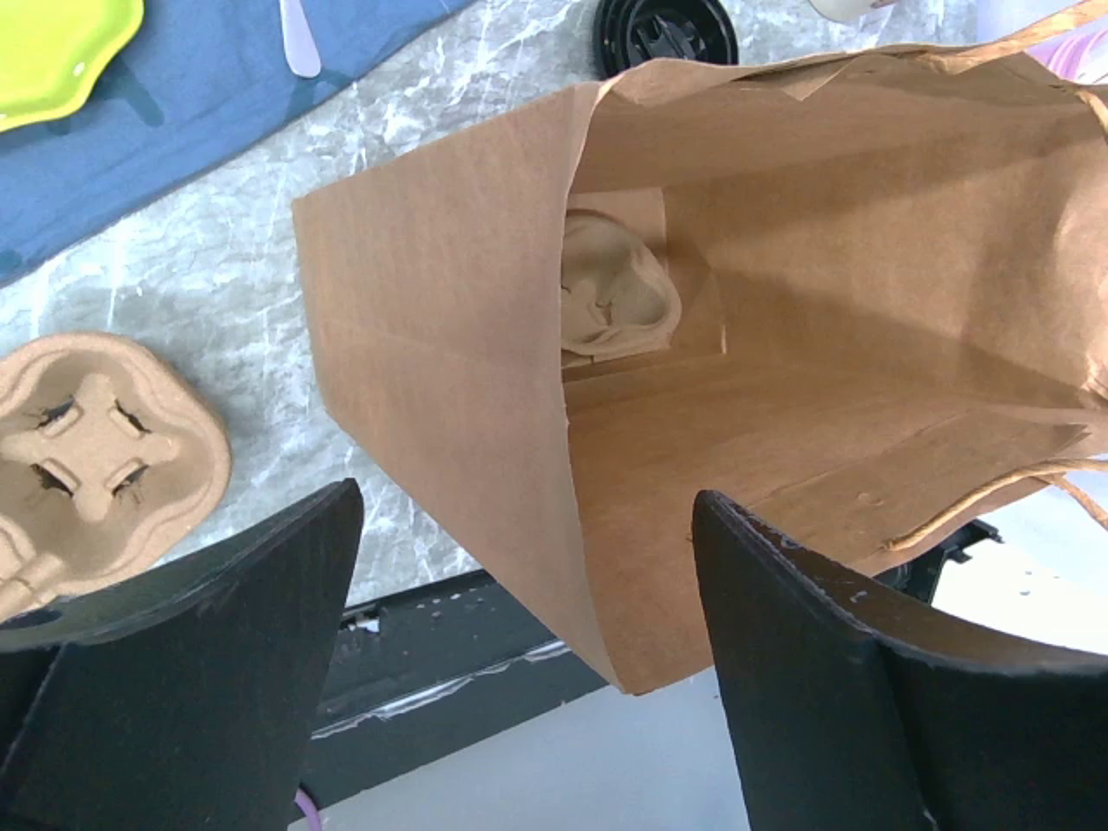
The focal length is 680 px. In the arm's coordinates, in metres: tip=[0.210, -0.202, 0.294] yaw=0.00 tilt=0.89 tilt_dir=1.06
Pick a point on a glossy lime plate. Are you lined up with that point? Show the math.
Glossy lime plate: at (59, 44)
Spot straight below the gripper: (524, 500)
Error right in the image ≈ -0.097 m
Error up in the image ≈ 0.162 m
Image right, in the arm's axes = (cos(yaw), sin(yaw)) = (cos(0.00), sin(0.00)) = (1.000, 0.000)
Image up, in the arm's axes = (-sin(yaw), cos(yaw)) = (0.000, 1.000)
Move = error right × image right + error up × image up = -0.097 × (1.000, 0.000) + 0.162 × (0.000, 1.000) = (-0.097, 0.162) m
Target = tip + move = (0.210, -0.202) + (-0.097, 0.162) = (0.113, -0.040) m
Length of the move = √((-0.097)² + 0.162²) = 0.189 m
Lined up (within 0.02 m)? 0.189 ≥ 0.02, so no
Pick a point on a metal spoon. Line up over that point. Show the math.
Metal spoon: at (302, 52)
Spot straight below the gripper: (524, 500)
Error right in the image ≈ 0.010 m (measured parallel to the ground, though from here the point appears left of the landing spot)
Error up in the image ≈ 0.183 m
Image right, in the arm's axes = (cos(yaw), sin(yaw)) = (cos(0.00), sin(0.00)) = (1.000, 0.000)
Image up, in the arm's axes = (-sin(yaw), cos(yaw)) = (0.000, 1.000)
Move = error right × image right + error up × image up = 0.010 × (1.000, 0.000) + 0.183 × (0.000, 1.000) = (0.010, 0.183) m
Target = tip + move = (0.210, -0.202) + (0.010, 0.183) = (0.220, -0.019) m
Length of the move = √(0.010² + 0.183²) = 0.183 m
Already lined up (within 0.02 m)? 0.183 ≥ 0.02, so no
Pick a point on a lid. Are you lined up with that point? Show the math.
Lid: at (636, 30)
Spot straight below the gripper: (524, 500)
Error right in the image ≈ 0.213 m
Error up in the image ≈ 0.227 m
Image right, in the arm's axes = (cos(yaw), sin(yaw)) = (cos(0.00), sin(0.00)) = (1.000, 0.000)
Image up, in the arm's axes = (-sin(yaw), cos(yaw)) = (0.000, 1.000)
Move = error right × image right + error up × image up = 0.213 × (1.000, 0.000) + 0.227 × (0.000, 1.000) = (0.213, 0.227) m
Target = tip + move = (0.210, -0.202) + (0.213, 0.227) = (0.423, 0.025) m
Length of the move = √(0.213² + 0.227²) = 0.311 m
Lined up (within 0.02 m)? 0.311 ≥ 0.02, so no
